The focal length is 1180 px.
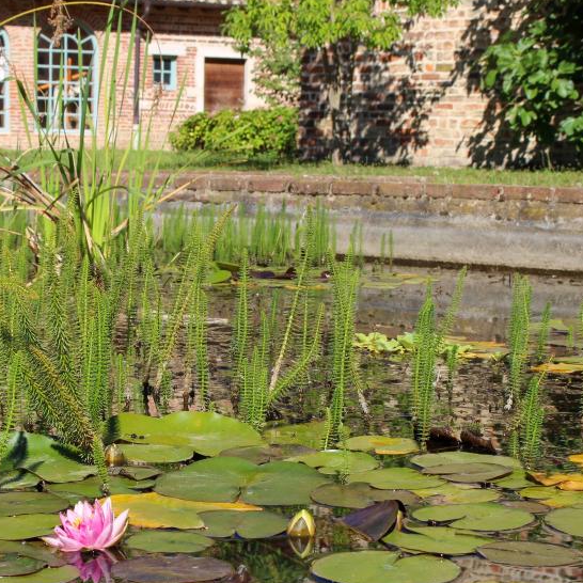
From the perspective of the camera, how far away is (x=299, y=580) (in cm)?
224

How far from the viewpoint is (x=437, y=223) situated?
27.1 feet

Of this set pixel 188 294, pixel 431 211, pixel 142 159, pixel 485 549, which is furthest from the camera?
pixel 431 211

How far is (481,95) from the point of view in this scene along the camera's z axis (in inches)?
527

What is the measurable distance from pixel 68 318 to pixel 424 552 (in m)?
1.51

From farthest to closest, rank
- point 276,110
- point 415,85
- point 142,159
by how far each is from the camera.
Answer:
point 276,110 > point 415,85 > point 142,159

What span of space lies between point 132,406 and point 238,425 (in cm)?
54

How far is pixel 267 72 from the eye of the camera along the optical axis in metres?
24.2

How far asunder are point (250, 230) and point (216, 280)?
7.06ft

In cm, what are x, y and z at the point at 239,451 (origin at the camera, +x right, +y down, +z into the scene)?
(-14, 42, 310)

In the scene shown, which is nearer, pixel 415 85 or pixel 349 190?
pixel 349 190

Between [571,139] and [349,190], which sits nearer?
[349,190]

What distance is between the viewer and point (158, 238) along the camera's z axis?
6.95 meters

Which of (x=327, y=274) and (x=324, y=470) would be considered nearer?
(x=324, y=470)

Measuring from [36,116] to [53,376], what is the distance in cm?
166

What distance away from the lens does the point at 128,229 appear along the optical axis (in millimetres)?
4968

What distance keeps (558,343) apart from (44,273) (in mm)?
2331

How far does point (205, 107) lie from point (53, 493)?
23.1 m

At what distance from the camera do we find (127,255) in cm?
380

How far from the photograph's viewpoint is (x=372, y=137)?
14790mm

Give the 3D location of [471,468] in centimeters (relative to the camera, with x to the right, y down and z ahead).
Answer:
(46, 45, 299)

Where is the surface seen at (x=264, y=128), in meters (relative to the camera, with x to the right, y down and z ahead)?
(-0.51, -3.03, 21.90)

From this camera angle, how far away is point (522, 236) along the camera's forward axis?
7.90 meters
